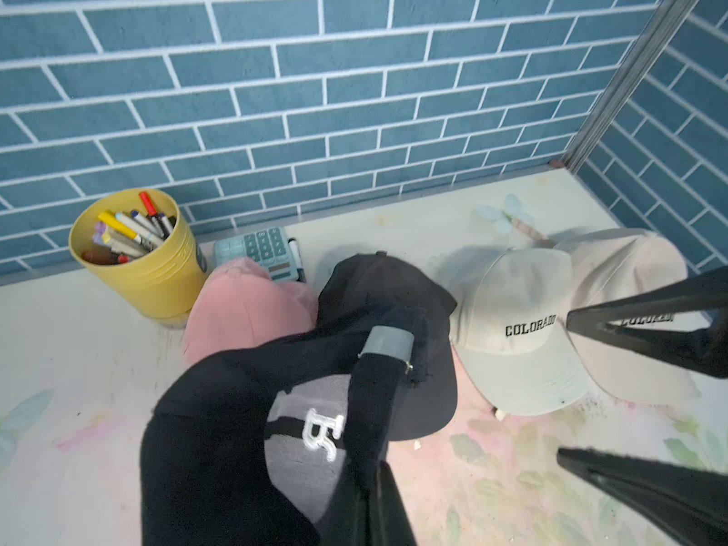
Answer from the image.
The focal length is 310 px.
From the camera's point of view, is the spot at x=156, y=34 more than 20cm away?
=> yes
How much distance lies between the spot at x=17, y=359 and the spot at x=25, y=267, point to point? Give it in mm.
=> about 136mm
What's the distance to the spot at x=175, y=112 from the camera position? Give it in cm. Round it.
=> about 40cm
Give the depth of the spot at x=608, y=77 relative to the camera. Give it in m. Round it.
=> about 0.63m
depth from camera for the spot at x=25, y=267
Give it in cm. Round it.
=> about 47cm
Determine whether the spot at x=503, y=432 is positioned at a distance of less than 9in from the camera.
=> no
